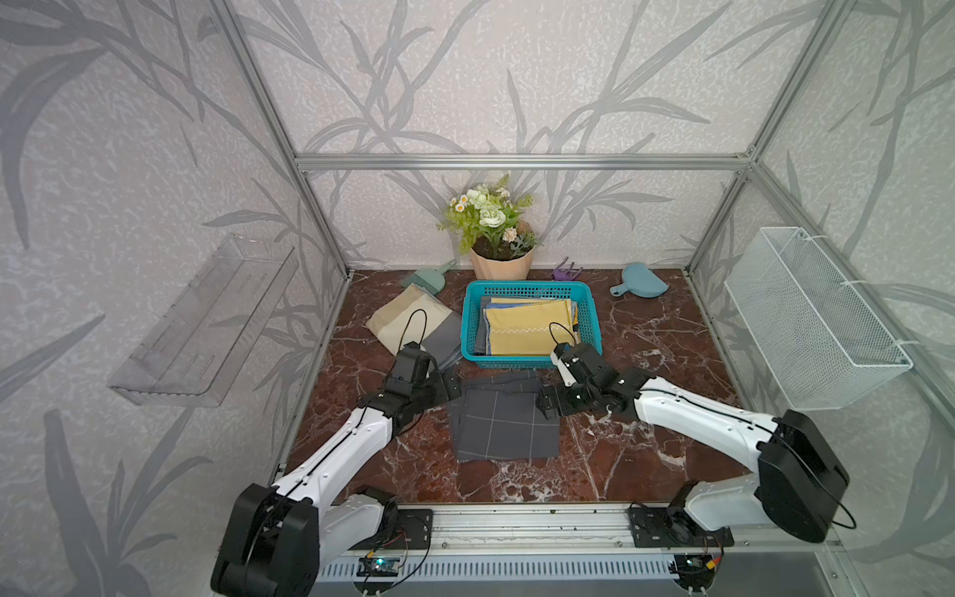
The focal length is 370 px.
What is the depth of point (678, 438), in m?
0.877
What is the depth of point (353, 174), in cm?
100.7
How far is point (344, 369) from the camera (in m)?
0.993
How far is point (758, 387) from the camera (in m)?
0.973
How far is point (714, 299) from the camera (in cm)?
117.4
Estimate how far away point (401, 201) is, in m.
1.082
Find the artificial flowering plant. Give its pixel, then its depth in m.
(485, 219), 0.913 m
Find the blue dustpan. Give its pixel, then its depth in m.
(637, 279), 1.202 m
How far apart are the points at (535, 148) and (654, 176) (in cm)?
35.2
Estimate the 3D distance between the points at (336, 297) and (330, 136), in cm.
51.4
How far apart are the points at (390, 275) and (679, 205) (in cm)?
93.7
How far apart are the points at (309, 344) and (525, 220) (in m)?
0.741
